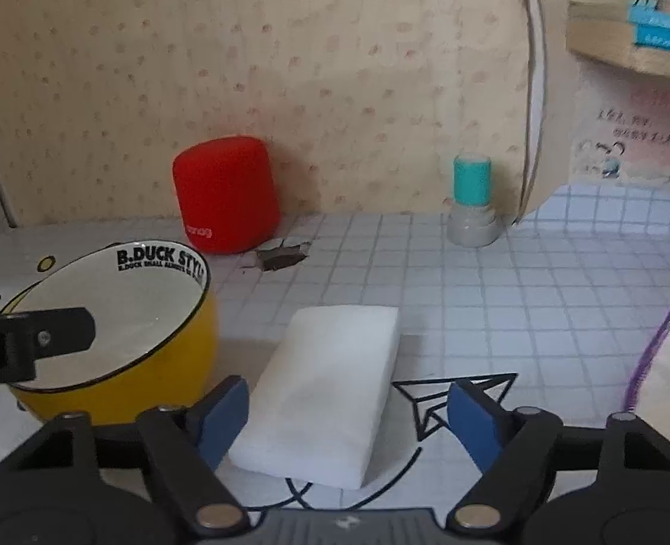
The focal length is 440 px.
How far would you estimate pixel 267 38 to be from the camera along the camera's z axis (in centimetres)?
30.6

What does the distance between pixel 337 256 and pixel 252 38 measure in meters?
0.186

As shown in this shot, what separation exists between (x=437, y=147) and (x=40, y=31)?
0.403 m

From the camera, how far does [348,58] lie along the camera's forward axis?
12.00 inches

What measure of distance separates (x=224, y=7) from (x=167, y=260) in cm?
21.4

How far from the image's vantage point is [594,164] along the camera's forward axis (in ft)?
0.934

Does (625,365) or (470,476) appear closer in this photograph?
(470,476)

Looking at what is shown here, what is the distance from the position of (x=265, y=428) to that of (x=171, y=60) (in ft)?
1.018

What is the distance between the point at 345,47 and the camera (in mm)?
300

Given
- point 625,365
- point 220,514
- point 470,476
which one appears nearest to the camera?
point 220,514

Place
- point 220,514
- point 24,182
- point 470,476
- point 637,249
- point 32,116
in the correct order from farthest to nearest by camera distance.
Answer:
point 24,182 → point 32,116 → point 637,249 → point 470,476 → point 220,514

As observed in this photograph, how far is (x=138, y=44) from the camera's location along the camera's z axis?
1.057 feet

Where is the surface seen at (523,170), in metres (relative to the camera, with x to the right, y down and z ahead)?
(0.149, -0.082, 0.320)

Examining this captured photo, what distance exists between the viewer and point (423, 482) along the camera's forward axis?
0.536ft

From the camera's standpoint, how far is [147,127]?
0.372 meters

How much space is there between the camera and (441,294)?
10.64 inches

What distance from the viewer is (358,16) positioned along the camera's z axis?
284 mm

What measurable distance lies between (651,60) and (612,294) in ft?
0.506

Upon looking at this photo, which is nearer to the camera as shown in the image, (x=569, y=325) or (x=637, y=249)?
(x=569, y=325)

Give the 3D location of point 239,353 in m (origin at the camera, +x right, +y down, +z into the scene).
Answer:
(-0.055, 0.046, 0.246)

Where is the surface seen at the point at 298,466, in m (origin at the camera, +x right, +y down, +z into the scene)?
(-0.015, 0.079, 0.167)

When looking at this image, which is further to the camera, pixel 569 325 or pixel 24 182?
pixel 24 182

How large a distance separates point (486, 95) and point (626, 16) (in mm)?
155
